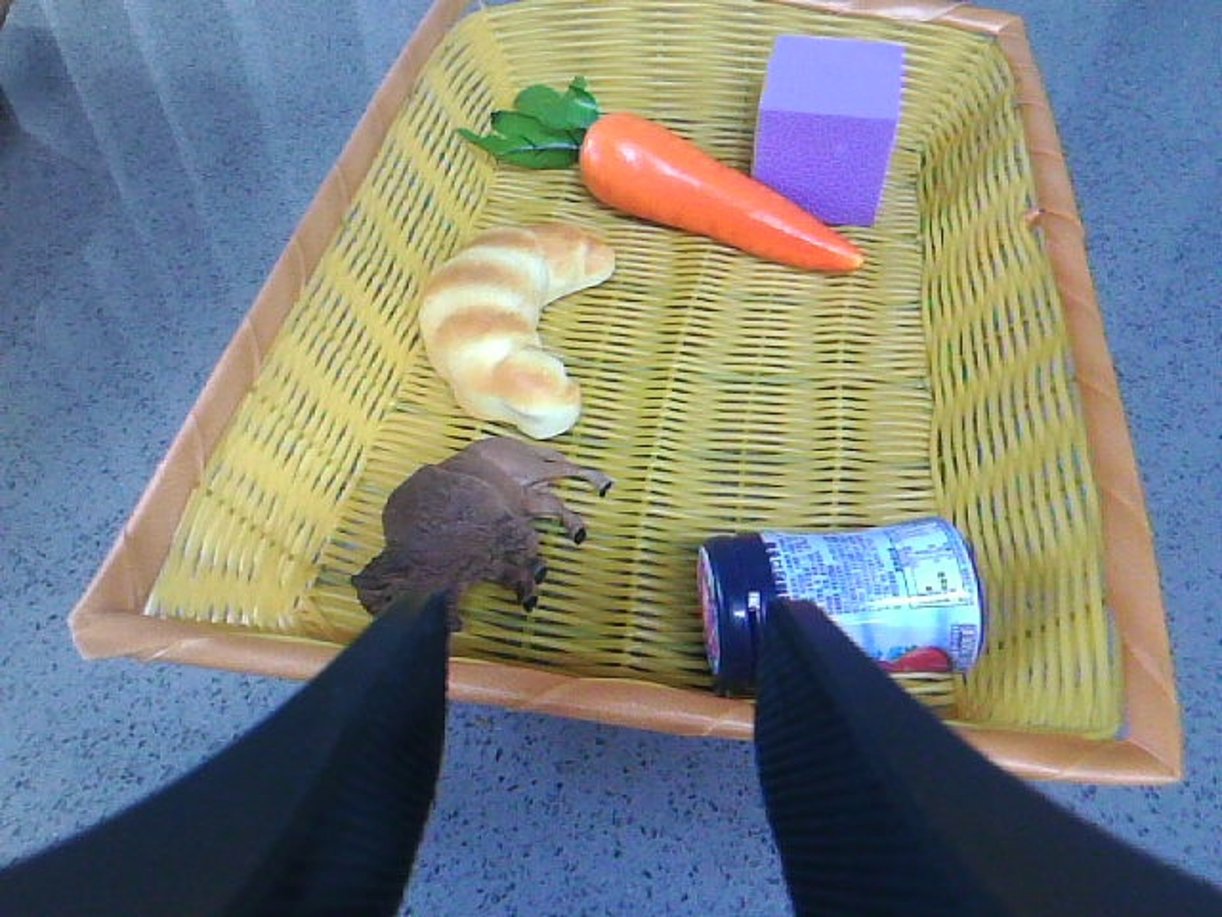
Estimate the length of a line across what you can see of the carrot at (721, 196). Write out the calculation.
Physical size: about 17.9 cm
Edges: (514, 106), (862, 258)
Apparent size = sqrt((862 - 514)^2 + (258 - 106)^2) = 380 px
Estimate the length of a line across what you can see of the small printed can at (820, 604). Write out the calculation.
Physical size: about 8.2 cm
Edges: (702, 617), (982, 588)
Apparent size = sqrt((982 - 702)^2 + (617 - 588)^2) = 281 px
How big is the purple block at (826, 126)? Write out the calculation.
Physical size: about 7.9 cm
Edges: (814, 212), (839, 38)
Apparent size = sqrt((839 - 814)^2 + (212 - 38)^2) = 176 px
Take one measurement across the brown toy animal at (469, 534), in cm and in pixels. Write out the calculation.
Physical size: about 6.0 cm
Edges: (390, 495), (546, 573)
Apparent size = sqrt((546 - 390)^2 + (573 - 495)^2) = 174 px
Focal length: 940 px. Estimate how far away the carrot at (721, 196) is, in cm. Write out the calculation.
Depth = focal length * physical size / apparent size = 940 * 17.9 / 380 = 44.3 cm
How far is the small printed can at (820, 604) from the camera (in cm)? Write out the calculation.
Depth = focal length * physical size / apparent size = 940 * 8.2 / 281 = 27.4 cm
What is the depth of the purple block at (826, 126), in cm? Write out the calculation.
Depth = focal length * physical size / apparent size = 940 * 7.9 / 176 = 42.2 cm
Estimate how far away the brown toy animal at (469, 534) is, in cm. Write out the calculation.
Depth = focal length * physical size / apparent size = 940 * 6.0 / 174 = 32.4 cm
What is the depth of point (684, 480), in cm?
36.0
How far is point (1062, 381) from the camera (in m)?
0.32
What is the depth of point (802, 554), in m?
0.28
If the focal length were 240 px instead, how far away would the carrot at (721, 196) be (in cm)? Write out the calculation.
Depth = focal length * physical size / apparent size = 240 * 17.9 / 380 = 11.3 cm
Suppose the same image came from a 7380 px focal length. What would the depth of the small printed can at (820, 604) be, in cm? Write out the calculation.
Depth = focal length * physical size / apparent size = 7380 * 8.2 / 281 = 215.4 cm
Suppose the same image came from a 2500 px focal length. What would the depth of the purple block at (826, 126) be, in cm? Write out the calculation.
Depth = focal length * physical size / apparent size = 2500 * 7.9 / 176 = 112.2 cm
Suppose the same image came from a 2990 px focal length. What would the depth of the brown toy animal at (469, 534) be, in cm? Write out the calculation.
Depth = focal length * physical size / apparent size = 2990 * 6.0 / 174 = 103.1 cm
